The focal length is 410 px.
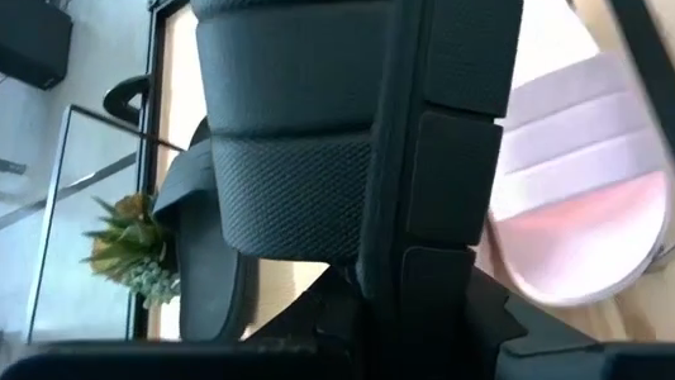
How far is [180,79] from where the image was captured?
0.638 meters

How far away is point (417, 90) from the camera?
6.9 centimetres

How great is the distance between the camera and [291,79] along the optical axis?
72 mm

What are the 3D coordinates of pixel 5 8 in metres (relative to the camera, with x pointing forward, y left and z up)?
(2.985, 2.297, 1.263)

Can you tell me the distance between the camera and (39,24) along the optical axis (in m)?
3.152

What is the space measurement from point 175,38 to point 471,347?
72.9 cm

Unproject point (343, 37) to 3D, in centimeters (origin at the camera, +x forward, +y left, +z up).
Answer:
(7.0, -0.1, 2.6)

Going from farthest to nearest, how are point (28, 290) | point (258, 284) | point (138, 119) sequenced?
1. point (28, 290)
2. point (138, 119)
3. point (258, 284)

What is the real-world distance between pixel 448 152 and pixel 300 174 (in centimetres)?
2.7

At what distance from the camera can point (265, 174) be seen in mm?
76

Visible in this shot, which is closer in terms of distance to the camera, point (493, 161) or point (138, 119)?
point (493, 161)

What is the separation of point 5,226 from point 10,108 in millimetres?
1172

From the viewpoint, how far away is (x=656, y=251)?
0.670 ft

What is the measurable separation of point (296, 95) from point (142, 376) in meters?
0.050

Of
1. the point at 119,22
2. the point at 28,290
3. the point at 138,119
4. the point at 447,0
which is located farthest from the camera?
the point at 119,22

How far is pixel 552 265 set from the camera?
0.227 meters

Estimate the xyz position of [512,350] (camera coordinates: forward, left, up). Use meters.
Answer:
(0.054, -0.024, -0.022)

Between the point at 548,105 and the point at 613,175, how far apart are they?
0.164 feet

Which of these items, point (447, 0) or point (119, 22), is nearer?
point (447, 0)

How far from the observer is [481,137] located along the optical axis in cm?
7.1

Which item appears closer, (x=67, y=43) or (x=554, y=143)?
(x=554, y=143)

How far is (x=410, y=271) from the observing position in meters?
0.072

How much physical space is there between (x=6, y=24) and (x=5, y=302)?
1877 millimetres
